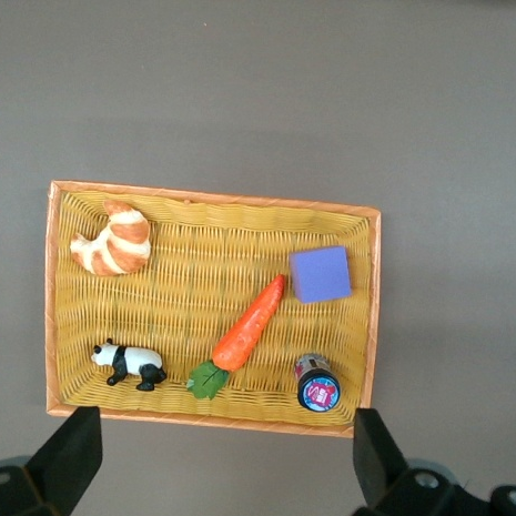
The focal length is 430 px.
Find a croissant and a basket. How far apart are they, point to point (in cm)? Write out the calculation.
Croissant: pixel (119, 250), depth ≈ 51.8 cm
Basket: pixel (220, 244), depth ≈ 56.9 cm
Offset across the image ≈ 11.8 cm
Depth offset = 56.9 - 51.8 = 5.1 cm
Total distance = √(offset across the image² + depth offset²) = √(11.8² + 5.1²) = 12.9 cm
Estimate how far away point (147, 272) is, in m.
0.570
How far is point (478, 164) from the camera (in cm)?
57.3
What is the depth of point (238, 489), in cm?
59.6
